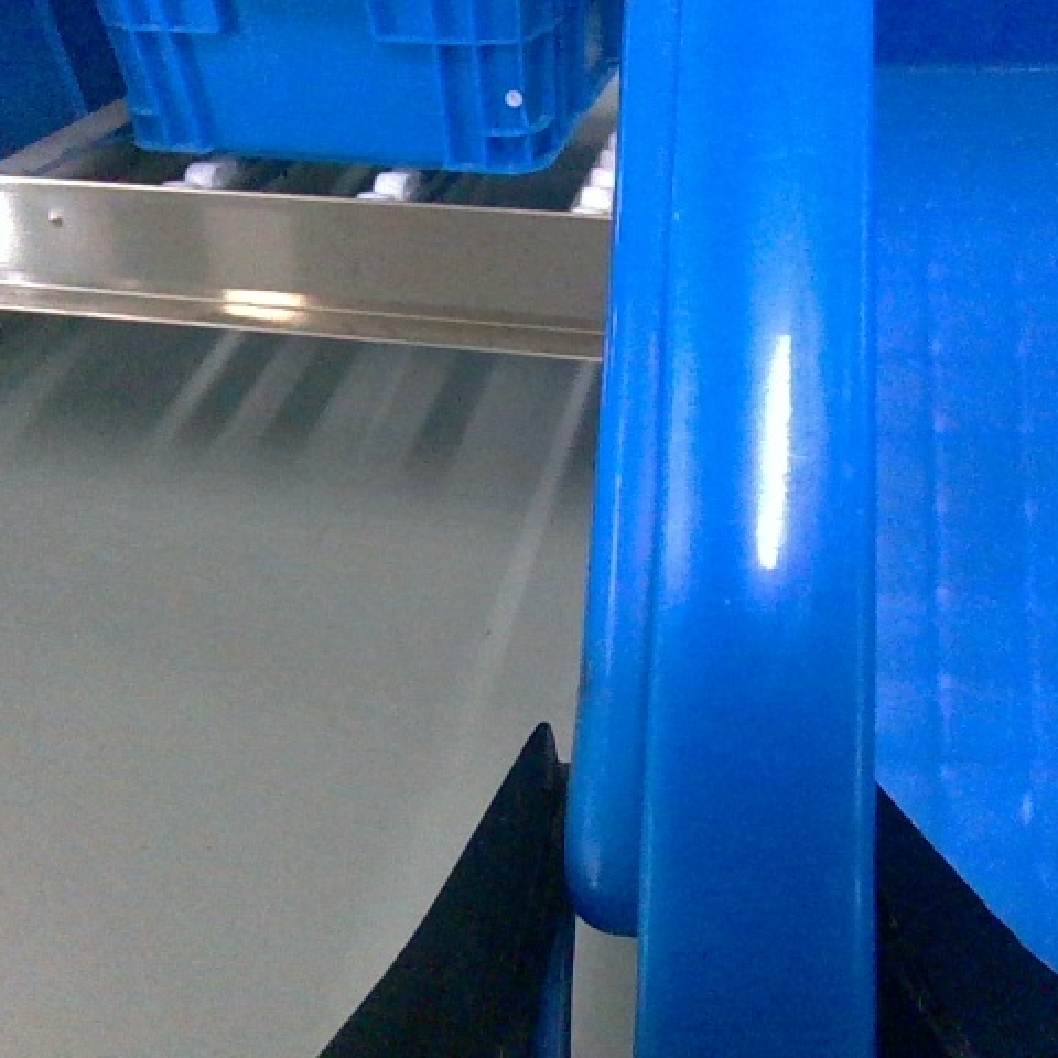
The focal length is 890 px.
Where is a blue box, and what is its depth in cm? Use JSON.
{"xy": [472, 87], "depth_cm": 59.6}
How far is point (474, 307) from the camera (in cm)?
62.2
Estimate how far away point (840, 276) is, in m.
0.07
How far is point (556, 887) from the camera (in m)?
0.07
